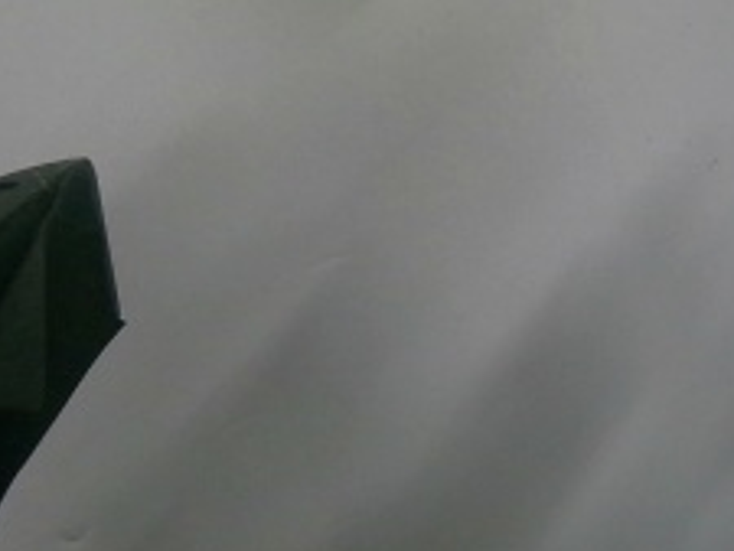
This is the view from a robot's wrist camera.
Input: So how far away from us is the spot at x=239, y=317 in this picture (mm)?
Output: It's 126 millimetres away.
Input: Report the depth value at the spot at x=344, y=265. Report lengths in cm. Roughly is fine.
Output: Somewhere near 13 centimetres.
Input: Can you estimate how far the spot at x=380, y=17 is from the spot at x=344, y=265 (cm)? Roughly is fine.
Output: Close to 5 centimetres.
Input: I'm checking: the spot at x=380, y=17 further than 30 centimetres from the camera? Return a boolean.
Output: false
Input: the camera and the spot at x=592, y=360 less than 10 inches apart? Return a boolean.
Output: true
